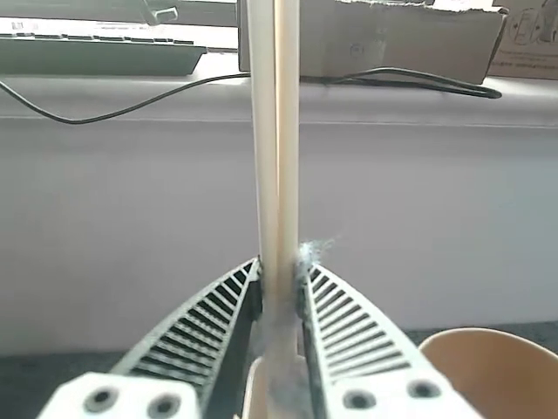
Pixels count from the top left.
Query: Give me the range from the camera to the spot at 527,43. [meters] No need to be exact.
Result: 0.36 m
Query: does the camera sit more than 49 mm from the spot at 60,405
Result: Yep
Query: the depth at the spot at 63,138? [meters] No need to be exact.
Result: 0.31 m
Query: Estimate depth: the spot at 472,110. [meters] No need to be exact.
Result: 0.30 m
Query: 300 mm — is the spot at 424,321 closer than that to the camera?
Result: Nope
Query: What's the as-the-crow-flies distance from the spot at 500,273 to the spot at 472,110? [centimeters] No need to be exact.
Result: 22 cm
